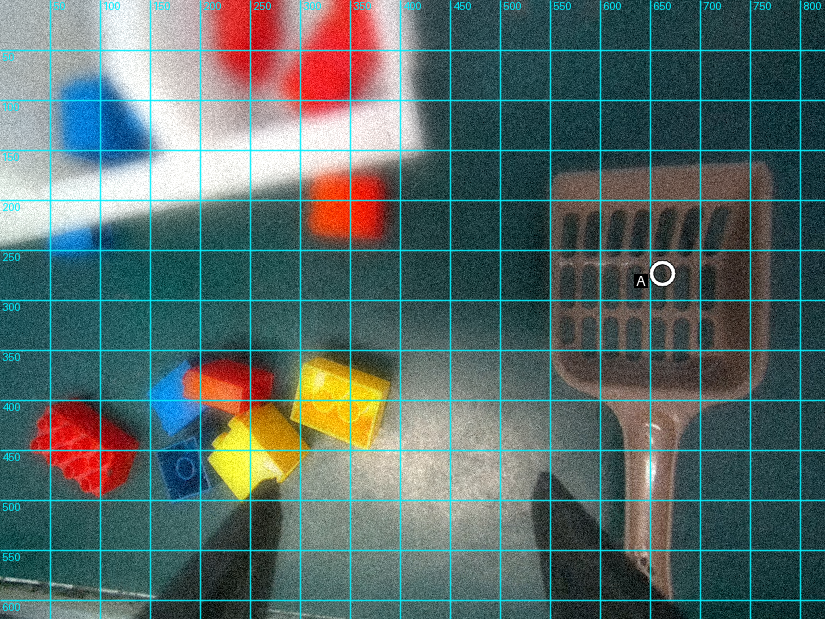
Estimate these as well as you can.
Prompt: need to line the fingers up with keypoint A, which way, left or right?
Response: right

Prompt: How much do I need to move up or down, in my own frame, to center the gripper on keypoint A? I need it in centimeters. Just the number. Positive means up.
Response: +1.2

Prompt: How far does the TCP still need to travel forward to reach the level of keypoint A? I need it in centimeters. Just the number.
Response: 10.6

